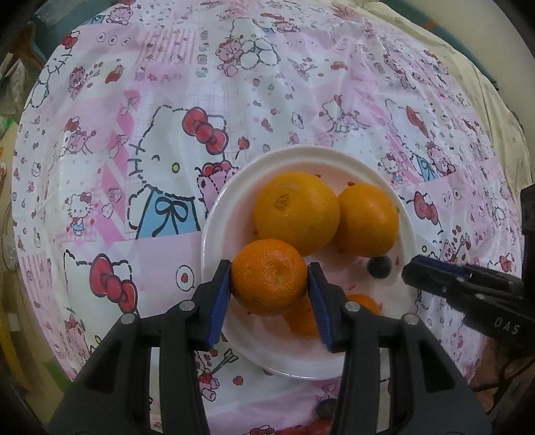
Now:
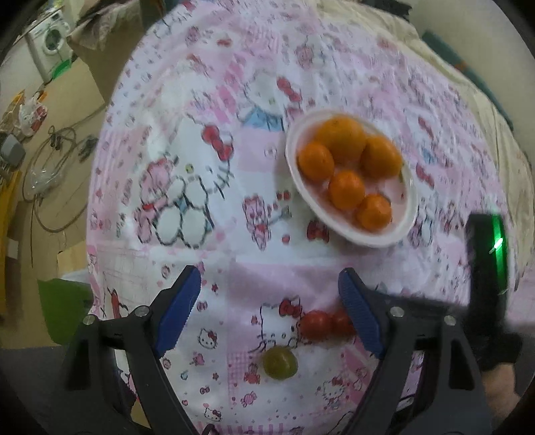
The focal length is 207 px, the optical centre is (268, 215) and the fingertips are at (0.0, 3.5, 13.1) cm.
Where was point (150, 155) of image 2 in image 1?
[60, 308]
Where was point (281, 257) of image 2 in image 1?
[238, 399]
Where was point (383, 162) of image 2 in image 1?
[371, 241]
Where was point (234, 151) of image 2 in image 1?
[137, 293]
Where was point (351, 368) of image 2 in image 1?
out of view
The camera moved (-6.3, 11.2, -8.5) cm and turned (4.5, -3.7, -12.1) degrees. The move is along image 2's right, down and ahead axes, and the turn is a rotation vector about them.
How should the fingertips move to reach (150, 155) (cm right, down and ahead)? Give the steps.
In image 1: (60, 308)
Lens distortion: too large to triangulate
Depth by eye ≈ 18.4 cm
Right of the camera ≈ -12.4 cm
Down from the camera ≈ -6.3 cm
From the fingertips = (right, down, depth) - fingertips = (-12.4, -6.3, 18.4) - (0.0, 3.5, 13.1) = (-12.4, -9.8, 5.3) cm
If I closed now, would that point be between the fingertips? no
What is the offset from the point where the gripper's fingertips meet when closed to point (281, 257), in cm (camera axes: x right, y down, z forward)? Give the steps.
In image 1: (238, 399)
Lens distortion: too large to triangulate
Depth by eye ≈ 19.3 cm
Right of the camera ≈ 1.2 cm
Down from the camera ≈ 4.1 cm
From the fingertips = (right, down, depth) - fingertips = (1.2, 4.1, 19.3) - (0.0, 3.5, 13.1) = (1.2, 0.6, 6.2) cm
If I closed now, would that point be between the fingertips? no
